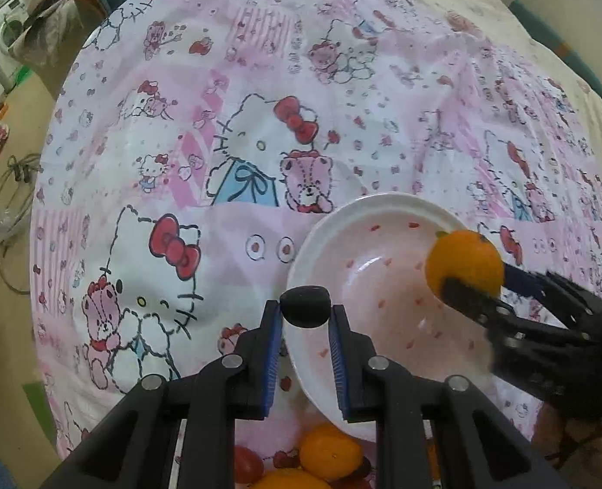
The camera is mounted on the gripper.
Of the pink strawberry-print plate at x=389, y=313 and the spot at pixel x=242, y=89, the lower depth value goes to the pink strawberry-print plate at x=389, y=313.
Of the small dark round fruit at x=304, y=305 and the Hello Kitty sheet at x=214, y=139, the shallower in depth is the small dark round fruit.
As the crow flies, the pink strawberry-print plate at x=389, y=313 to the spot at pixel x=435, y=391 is 6 inches.
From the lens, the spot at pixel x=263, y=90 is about 10 inches away.
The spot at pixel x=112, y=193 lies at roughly 7 inches from the camera.
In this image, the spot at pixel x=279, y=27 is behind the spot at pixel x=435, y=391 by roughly 8 inches.
